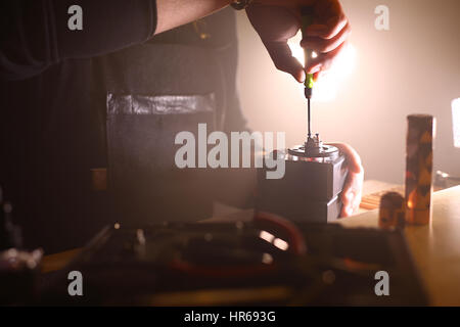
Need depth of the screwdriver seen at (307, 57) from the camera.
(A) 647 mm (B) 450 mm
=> A
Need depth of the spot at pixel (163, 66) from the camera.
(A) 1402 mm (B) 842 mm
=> B
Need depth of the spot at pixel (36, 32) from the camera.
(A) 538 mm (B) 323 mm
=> A
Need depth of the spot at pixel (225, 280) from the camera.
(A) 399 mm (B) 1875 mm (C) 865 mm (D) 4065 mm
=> A
